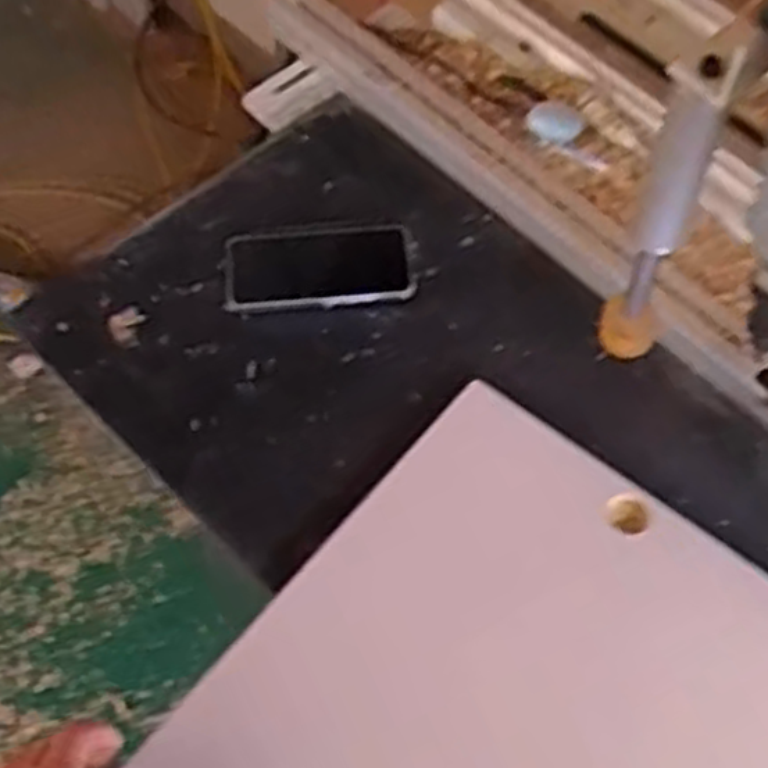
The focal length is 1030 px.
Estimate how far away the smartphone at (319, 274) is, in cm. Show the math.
Edge pixels: (224, 278), (413, 261)
Actual span across the view ≈ 16.0 cm
Span in pixels = √((413 − 224)² + (278 − 261)²) = 190 px
Depth = focal length × actual span / span in pixels = 1030 × 16.0 / 190 = 86.7 cm
